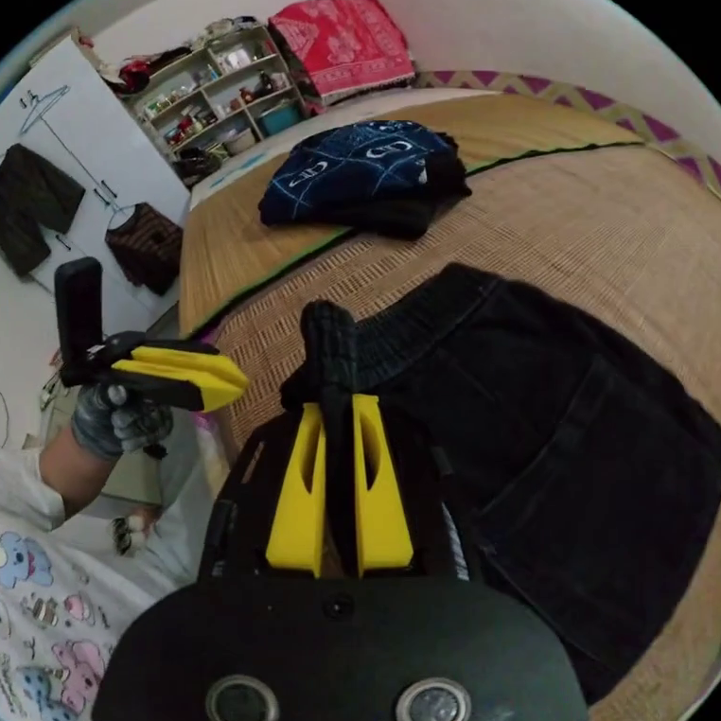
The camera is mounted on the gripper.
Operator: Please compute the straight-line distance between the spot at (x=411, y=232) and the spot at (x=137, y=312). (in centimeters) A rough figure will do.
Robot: approx. 239 cm
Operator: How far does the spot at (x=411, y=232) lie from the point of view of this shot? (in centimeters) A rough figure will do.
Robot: approx. 36 cm
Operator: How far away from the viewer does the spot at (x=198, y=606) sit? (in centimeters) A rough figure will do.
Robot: approx. 3 cm
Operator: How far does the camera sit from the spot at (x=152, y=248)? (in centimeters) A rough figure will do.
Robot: approx. 152 cm
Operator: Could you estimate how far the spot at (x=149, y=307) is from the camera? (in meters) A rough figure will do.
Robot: approx. 1.82 m
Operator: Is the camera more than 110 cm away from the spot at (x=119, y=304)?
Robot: yes
